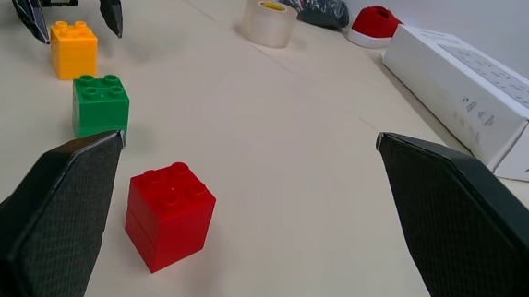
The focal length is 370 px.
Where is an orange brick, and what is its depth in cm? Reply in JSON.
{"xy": [74, 42], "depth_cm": 29.3}
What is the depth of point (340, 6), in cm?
67.7
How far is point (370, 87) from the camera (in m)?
0.460
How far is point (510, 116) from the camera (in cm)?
33.4
